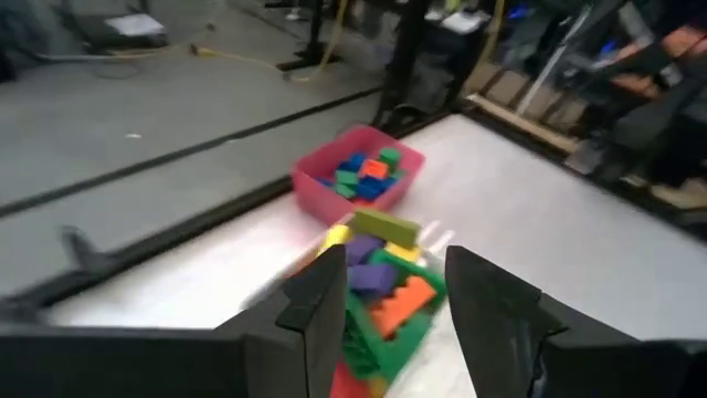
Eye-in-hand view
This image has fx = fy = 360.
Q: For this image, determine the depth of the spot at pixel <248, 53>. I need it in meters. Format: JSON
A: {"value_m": 2.88}
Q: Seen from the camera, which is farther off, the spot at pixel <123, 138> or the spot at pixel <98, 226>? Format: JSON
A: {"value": "spot at pixel <123, 138>"}
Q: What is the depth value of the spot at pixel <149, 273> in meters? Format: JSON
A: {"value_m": 0.39}
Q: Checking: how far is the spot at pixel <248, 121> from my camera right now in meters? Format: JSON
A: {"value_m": 2.18}
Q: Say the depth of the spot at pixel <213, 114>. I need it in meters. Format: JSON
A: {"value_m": 2.16}
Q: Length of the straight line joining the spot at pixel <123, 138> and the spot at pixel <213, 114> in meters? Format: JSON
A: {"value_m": 0.51}
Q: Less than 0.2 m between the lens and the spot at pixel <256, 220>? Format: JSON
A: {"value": false}
